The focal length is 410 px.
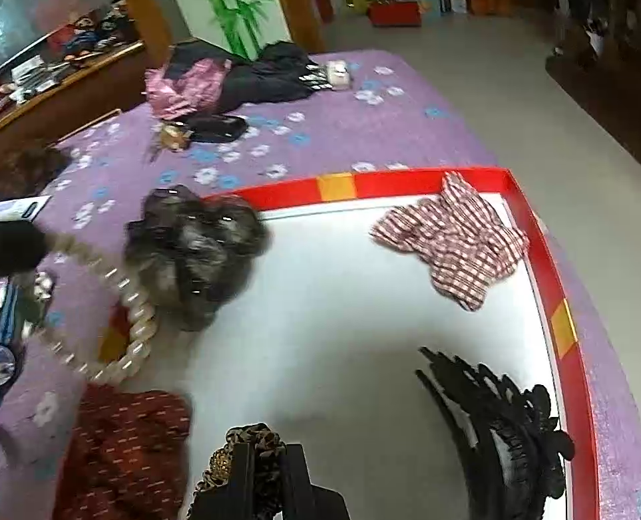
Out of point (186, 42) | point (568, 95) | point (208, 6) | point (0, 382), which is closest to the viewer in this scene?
point (0, 382)

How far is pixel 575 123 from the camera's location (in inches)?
67.61

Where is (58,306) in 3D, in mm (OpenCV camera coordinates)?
(-229, 32, 306)

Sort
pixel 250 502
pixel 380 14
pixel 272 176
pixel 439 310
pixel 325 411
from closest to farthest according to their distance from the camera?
pixel 250 502 < pixel 325 411 < pixel 439 310 < pixel 272 176 < pixel 380 14

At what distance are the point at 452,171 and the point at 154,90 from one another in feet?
1.25

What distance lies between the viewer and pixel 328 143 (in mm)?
388

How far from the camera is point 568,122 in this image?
1.72 m

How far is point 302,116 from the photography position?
1.450 feet

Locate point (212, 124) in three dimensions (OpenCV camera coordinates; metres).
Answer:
(-0.115, -0.158, 0.434)

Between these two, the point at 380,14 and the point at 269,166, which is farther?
the point at 380,14

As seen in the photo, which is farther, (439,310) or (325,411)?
(439,310)

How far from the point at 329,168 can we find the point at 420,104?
0.15 meters

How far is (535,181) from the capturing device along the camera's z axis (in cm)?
143.1

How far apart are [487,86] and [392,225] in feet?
7.33

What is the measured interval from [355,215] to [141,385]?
184 mm

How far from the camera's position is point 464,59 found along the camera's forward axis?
234.2cm

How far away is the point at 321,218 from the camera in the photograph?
0.29 meters

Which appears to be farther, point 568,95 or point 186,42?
point 568,95

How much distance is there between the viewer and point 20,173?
1.505 ft

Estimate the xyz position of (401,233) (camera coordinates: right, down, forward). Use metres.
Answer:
(0.047, -0.017, 0.239)

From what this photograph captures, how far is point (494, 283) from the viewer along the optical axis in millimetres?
228

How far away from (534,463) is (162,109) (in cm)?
51.7

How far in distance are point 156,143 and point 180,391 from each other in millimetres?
361
